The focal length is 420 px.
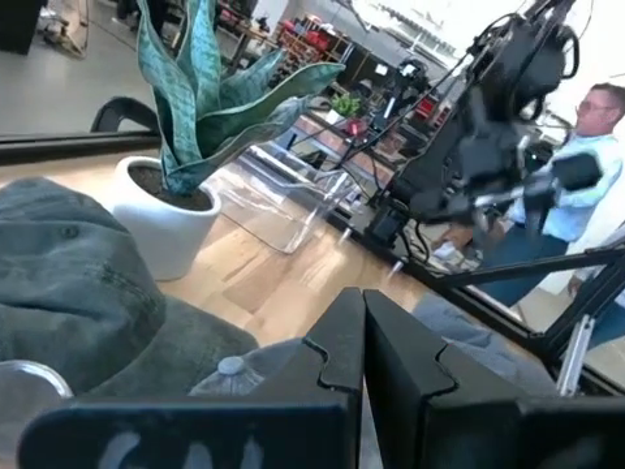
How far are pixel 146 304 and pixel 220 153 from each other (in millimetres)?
137

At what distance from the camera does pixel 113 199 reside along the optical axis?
36.2 centimetres

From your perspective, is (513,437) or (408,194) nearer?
(513,437)

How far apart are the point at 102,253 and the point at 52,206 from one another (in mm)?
57

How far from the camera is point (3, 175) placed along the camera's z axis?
1.328ft

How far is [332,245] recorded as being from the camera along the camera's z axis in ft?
2.287

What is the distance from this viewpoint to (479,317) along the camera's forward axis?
0.770 meters

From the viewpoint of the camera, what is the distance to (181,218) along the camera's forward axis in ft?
1.184

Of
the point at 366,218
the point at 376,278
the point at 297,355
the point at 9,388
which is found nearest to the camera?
the point at 297,355

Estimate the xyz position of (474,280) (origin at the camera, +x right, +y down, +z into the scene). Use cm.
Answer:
(29.6, 8.4, 75.5)

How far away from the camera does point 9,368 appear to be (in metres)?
0.209

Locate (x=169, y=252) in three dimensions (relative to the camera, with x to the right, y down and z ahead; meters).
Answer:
(-0.126, 0.016, 0.378)

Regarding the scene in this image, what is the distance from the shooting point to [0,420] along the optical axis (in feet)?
0.698

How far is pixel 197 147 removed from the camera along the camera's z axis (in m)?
0.341

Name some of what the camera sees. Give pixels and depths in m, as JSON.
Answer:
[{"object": "table", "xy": [258, 276], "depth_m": 0.487}]

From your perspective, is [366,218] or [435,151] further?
[366,218]

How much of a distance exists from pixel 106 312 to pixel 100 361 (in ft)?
0.089

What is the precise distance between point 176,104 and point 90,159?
0.863ft
